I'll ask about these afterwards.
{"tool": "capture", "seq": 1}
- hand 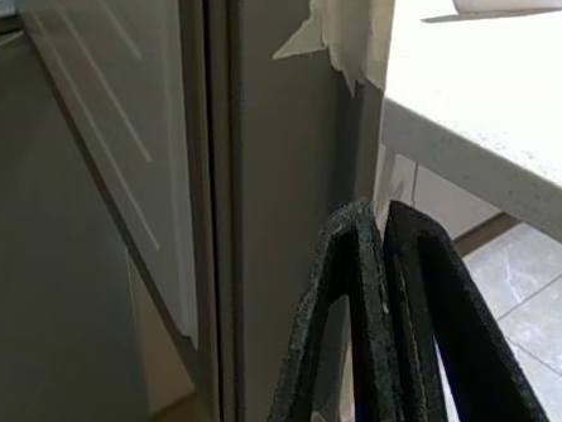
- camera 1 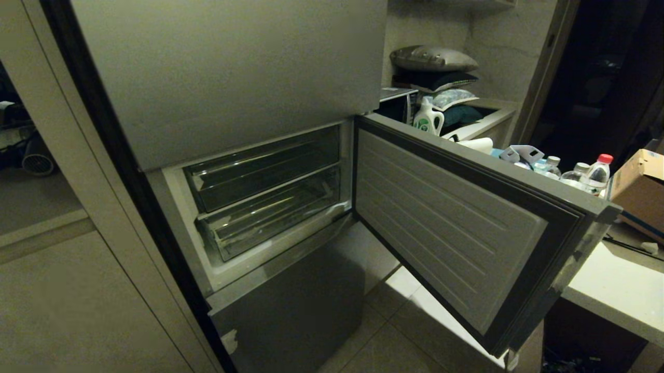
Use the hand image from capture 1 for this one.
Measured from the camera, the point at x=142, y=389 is 111.3 cm away.
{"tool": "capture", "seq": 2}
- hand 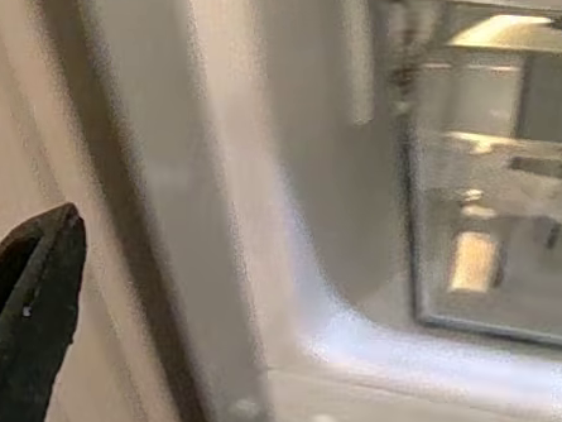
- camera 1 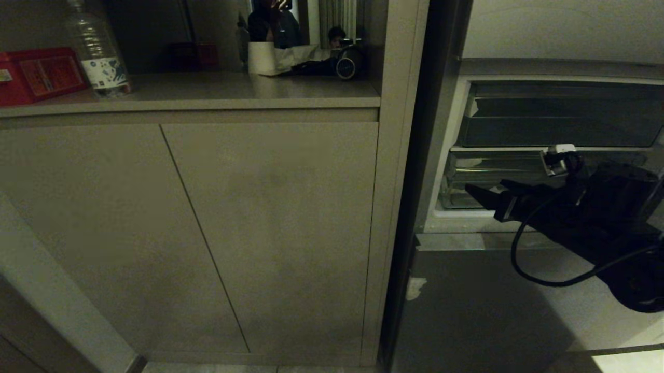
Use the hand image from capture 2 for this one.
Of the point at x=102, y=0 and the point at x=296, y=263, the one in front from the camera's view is the point at x=102, y=0.
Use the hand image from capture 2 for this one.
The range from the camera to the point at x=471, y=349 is 26.9 cm.
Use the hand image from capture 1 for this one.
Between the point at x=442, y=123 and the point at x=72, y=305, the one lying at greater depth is the point at x=72, y=305.
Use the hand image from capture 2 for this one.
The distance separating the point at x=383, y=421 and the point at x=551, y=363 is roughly 6.3 cm.
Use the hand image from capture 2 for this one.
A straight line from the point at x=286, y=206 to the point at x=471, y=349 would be 8.0 cm long.
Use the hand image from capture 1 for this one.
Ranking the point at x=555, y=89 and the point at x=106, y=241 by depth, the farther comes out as the point at x=106, y=241.
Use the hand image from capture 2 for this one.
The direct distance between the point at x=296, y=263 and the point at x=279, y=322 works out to 2.7 cm.
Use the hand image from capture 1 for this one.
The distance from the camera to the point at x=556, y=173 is 53.0 cm.
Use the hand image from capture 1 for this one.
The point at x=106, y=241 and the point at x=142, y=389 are 26.2 cm apart.
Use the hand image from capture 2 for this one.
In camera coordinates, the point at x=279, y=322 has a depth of 28.5 cm.
